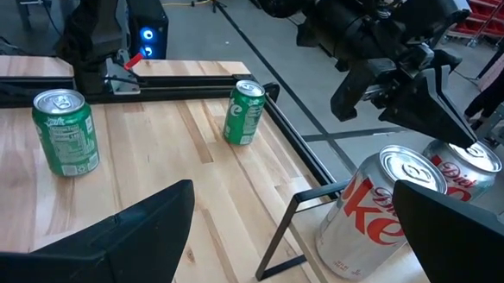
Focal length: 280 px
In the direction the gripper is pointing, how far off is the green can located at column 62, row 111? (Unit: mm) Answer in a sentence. Only counting the approach direction, the green can located at column 62, row 111 is forward of the fingertip plane by 245 mm.
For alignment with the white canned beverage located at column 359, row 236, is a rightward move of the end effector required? yep
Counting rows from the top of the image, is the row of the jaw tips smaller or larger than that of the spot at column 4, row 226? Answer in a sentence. The row number is smaller for the jaw tips.
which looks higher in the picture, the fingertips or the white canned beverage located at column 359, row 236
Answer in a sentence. In the picture, the fingertips appear higher than the white canned beverage located at column 359, row 236.
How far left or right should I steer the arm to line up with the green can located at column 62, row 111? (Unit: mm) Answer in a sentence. To line the gripper up with the green can located at column 62, row 111, it needs to move 277 mm left.
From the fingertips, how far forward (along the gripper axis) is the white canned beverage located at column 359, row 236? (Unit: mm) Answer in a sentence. Looking down the gripper's axis, the fingertips are behind the white canned beverage located at column 359, row 236 by 88 mm.
